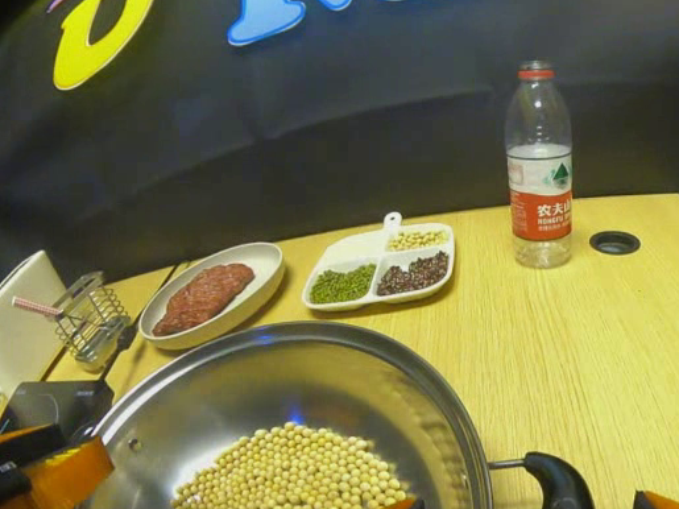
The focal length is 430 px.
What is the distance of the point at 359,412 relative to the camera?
0.249 metres

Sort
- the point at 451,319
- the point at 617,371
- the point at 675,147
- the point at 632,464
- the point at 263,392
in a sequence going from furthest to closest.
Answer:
1. the point at 675,147
2. the point at 451,319
3. the point at 263,392
4. the point at 617,371
5. the point at 632,464

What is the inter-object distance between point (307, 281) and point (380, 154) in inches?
8.52

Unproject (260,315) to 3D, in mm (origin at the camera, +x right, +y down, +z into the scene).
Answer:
(-94, 74, 481)

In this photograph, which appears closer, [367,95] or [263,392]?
[263,392]

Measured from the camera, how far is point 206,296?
1.719ft

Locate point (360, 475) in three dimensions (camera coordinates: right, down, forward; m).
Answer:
(0.002, 0.143, 0.219)

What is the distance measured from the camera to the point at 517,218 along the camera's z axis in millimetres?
375

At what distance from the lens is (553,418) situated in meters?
0.216

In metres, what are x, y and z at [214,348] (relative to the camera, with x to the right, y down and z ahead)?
(-0.096, 0.070, 0.296)

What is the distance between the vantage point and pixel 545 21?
15.88 inches

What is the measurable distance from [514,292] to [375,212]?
28.6 cm

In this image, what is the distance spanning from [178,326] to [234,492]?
279mm

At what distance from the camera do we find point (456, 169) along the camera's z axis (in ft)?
1.758

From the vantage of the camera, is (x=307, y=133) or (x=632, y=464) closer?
(x=632, y=464)

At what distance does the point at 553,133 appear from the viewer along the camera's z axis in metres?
0.322

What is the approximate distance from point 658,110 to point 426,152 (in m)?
0.309

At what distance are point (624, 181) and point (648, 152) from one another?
0.192 ft

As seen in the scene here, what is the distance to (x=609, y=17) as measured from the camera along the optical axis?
36.9cm

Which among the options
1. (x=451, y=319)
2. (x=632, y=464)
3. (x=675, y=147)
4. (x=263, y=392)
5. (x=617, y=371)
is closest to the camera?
(x=632, y=464)

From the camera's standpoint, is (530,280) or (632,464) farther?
(530,280)

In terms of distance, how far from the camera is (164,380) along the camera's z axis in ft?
0.928

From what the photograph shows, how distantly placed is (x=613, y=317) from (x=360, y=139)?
40.5cm
